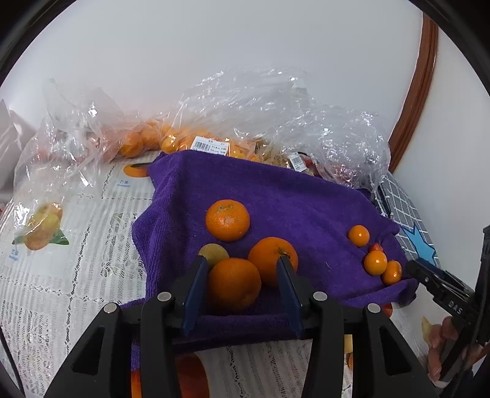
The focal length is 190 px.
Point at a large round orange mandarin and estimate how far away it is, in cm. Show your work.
Location: (227, 219)
Endpoints: (212, 204), (243, 235)
Span in pixels = sqrt((243 - 212)**2 + (235 - 204)**2) = 44 px
True span ~ 4.0 cm
Depth = focal length * true span / span in pixels = 190 * 4.0 / 44 = 17.3 cm
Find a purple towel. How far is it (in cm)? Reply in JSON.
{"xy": [310, 212], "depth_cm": 26.5}
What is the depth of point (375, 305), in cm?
6.2
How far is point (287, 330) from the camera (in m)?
0.108
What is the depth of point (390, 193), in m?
0.362
